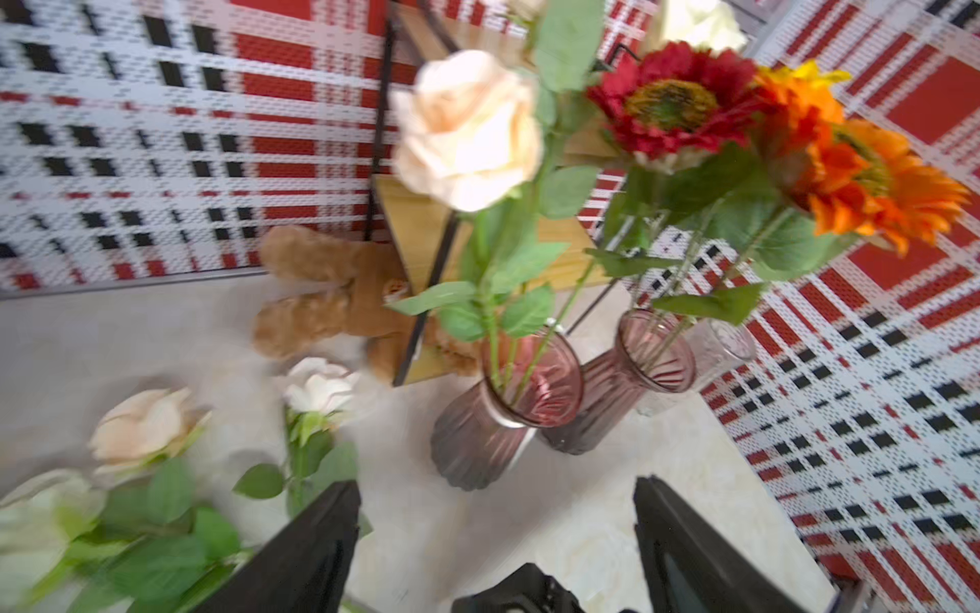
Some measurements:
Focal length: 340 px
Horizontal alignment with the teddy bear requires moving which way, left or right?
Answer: Left
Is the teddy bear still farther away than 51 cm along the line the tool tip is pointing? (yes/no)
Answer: No
